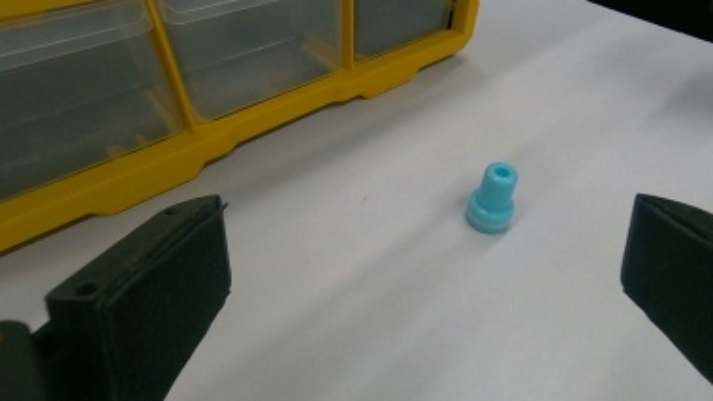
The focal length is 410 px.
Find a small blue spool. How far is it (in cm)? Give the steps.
Pixel: (491, 206)
Edge pixels: (471, 196), (513, 199)
Size in the image = sqrt((513 - 471)^2 + (199 - 196)^2) = 42 px
Physical size ≈ 2.3 cm
Depth = focal length * physical size / size in the image = 410 * 2.3 / 42 = 22.5 cm
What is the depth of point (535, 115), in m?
0.32
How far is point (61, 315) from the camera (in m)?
0.06
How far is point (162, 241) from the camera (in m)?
0.07
